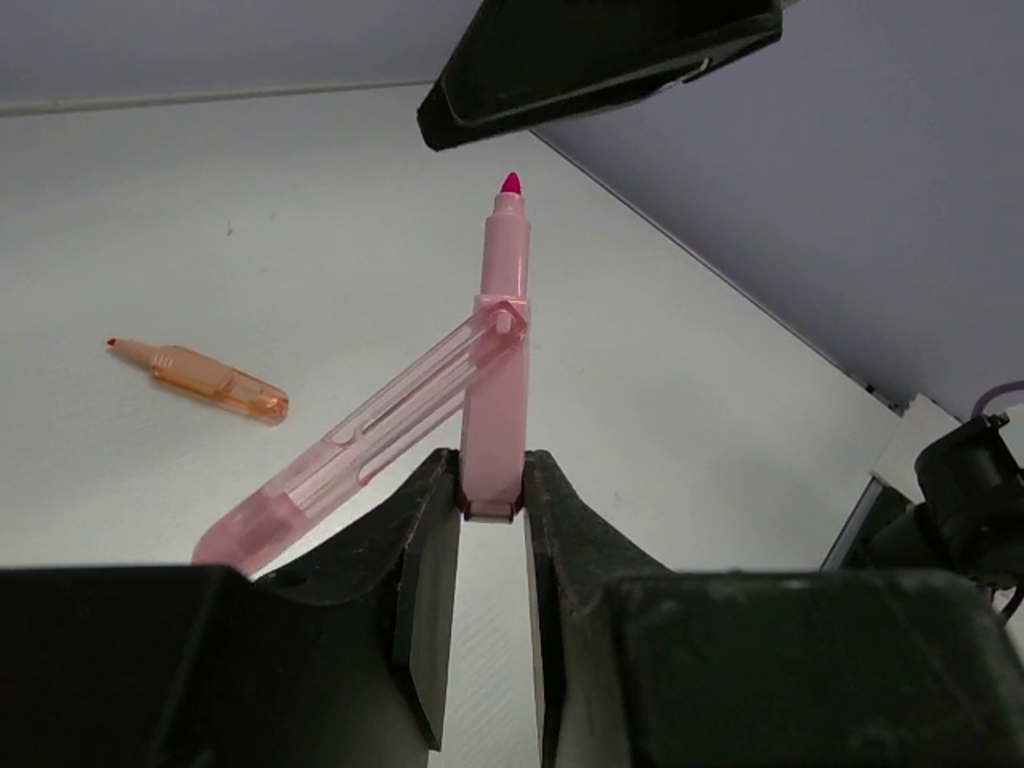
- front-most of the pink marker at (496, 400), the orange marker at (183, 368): pink marker
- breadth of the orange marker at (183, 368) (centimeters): 2.6
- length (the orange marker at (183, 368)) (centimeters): 11.9
